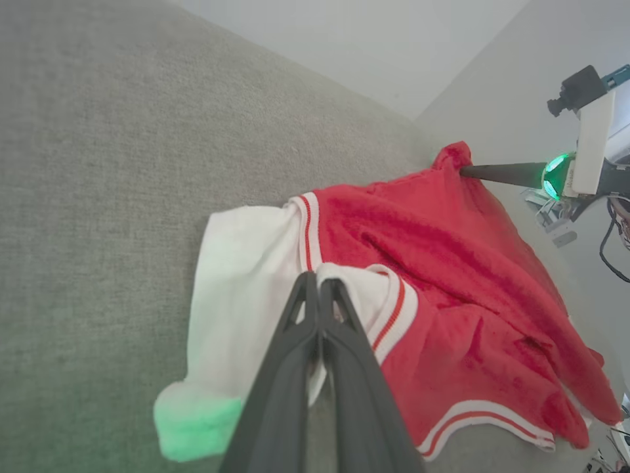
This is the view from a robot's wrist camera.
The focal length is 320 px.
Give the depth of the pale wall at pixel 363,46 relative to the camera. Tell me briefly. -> Approximately 55.8 centimetres.
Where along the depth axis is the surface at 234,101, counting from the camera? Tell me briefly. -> Approximately 22.3 centimetres.
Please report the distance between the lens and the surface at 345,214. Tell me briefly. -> Looks like 19.9 centimetres.
